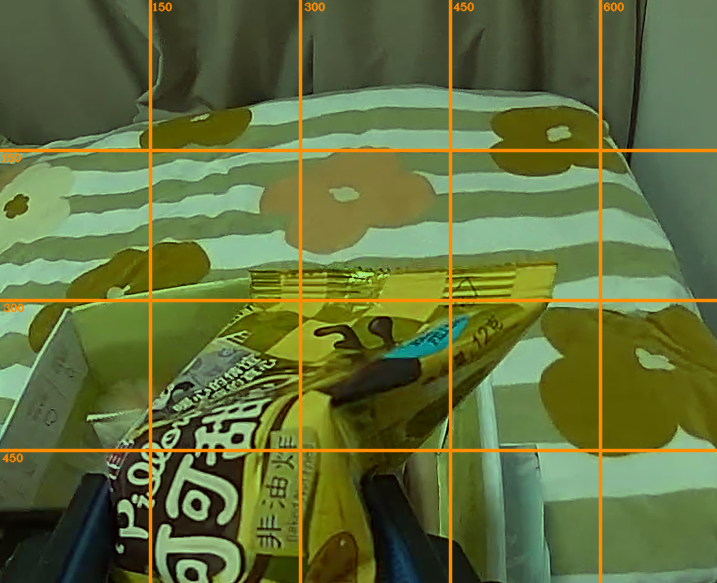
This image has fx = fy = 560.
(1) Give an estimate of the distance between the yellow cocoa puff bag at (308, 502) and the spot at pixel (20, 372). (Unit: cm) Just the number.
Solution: 82.7
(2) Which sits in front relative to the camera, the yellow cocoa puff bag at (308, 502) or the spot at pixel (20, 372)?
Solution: yellow cocoa puff bag at (308, 502)
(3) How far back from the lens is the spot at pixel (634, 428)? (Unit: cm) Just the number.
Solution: 53.0
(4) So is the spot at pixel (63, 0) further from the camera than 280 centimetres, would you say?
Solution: Nope
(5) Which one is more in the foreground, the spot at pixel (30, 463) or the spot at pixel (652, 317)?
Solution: spot at pixel (30, 463)
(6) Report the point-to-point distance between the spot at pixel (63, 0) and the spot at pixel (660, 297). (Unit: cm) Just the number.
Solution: 150.8
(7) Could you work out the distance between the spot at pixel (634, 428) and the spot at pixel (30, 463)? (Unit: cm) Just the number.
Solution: 55.9
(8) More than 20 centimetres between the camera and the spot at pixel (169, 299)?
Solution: Yep
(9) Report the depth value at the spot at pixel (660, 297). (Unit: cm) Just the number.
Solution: 70.0
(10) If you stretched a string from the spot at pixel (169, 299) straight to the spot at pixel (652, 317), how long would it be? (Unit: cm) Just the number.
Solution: 61.0
